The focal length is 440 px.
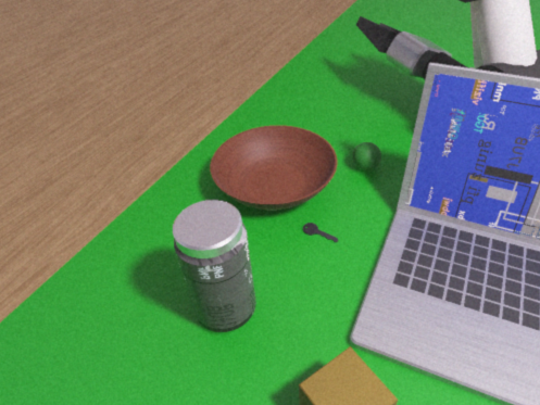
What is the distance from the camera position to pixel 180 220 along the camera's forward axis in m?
0.404

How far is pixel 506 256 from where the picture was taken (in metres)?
0.506

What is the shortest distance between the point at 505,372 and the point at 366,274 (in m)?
0.169

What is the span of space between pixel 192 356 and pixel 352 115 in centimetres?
49.4

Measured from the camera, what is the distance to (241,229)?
40.3cm

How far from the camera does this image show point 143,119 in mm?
2312

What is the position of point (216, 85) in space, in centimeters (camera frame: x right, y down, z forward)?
(-31.2, -68.8, 254.4)

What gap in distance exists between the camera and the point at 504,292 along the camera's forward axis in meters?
0.471

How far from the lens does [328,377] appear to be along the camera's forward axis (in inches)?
14.66

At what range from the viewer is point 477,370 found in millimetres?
413

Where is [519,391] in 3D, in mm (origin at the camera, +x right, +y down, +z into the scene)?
(228, 172, 397)

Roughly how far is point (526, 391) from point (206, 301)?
30.6 centimetres

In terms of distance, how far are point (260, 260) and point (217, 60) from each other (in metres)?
2.472

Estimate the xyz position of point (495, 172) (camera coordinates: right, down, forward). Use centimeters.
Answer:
(26.3, -3.5, 49.9)

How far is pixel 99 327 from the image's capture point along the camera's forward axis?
0.489m

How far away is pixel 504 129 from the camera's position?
475 mm
